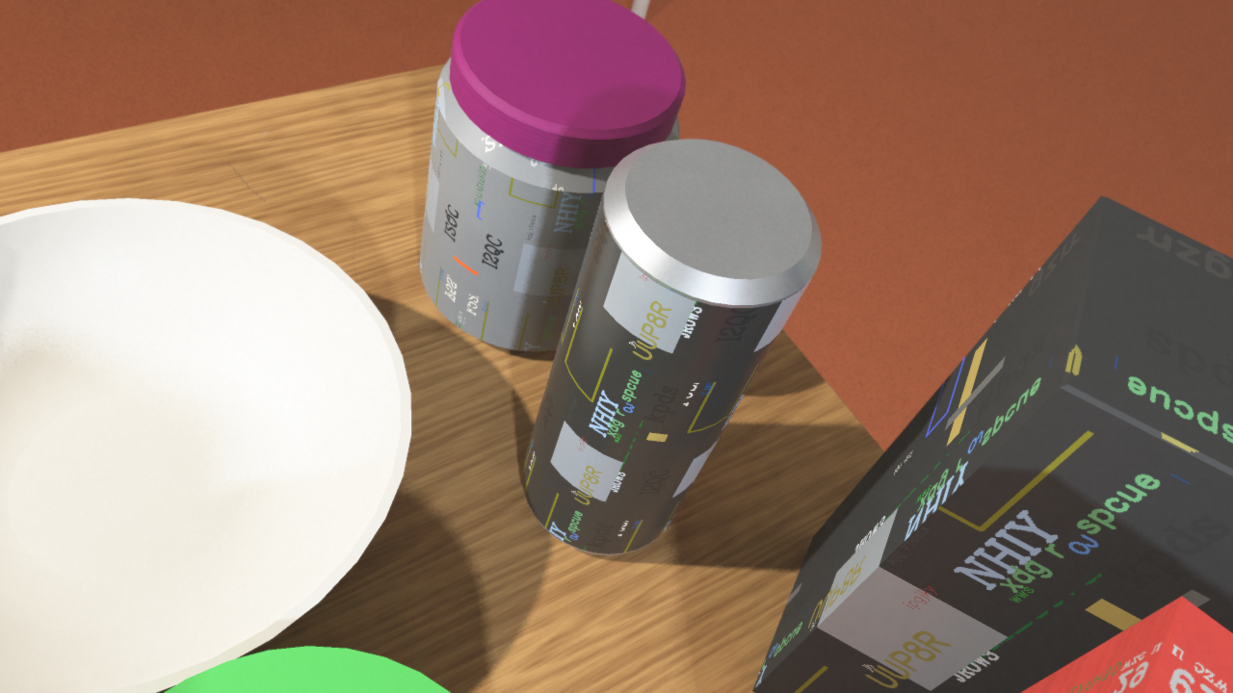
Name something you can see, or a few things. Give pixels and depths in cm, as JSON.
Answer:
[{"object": "jar", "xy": [535, 155], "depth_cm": 28.2}]

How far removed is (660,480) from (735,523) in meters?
0.068

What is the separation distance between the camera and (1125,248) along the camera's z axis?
199mm

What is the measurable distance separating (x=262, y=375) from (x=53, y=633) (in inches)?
3.74

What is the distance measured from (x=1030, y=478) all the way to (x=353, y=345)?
7.91 inches

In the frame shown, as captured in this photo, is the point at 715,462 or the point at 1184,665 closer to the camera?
the point at 1184,665

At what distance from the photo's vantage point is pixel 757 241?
0.221m

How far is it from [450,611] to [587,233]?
0.400 feet

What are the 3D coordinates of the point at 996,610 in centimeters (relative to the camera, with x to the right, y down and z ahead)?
(8.5, 5.9, 22.0)

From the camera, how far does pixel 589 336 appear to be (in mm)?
242

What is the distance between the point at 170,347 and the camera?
1.036 ft

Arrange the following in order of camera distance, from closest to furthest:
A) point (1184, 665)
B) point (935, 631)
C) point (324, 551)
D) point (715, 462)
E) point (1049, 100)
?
point (1184, 665) → point (935, 631) → point (324, 551) → point (715, 462) → point (1049, 100)

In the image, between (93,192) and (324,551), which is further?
(93,192)

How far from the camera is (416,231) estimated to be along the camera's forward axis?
380 millimetres

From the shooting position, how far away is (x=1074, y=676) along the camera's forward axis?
0.556 feet

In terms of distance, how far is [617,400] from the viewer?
247 mm

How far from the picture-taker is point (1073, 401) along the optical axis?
172mm

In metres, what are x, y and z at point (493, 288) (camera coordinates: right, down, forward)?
(-0.041, -0.019, 0.325)
